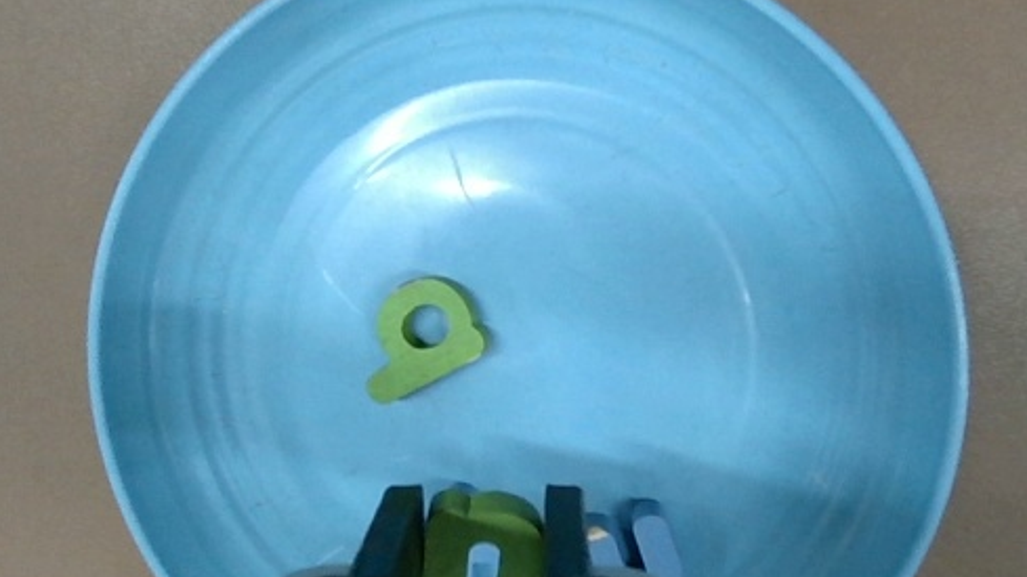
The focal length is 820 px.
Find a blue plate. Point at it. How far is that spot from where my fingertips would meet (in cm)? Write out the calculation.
Where the fingertips would meet: pixel (480, 564), depth ~ 16.4 cm
Blue plate: pixel (563, 120), depth ~ 19.3 cm
Forward = object depth - fingertip depth = 19.3 - 16.4 = 2.9 cm
Right of the fingertips ~ 1.8 cm
Down from the fingertips ~ -9.4 cm
Total distance = sqrt(forward**2 + right**2 + down**2) = sqrt(2.9**2 + 1.8**2 + (-9.4)**2) = 10.0 cm
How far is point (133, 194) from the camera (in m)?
0.188
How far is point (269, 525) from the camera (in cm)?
20.7
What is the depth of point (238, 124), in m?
0.192
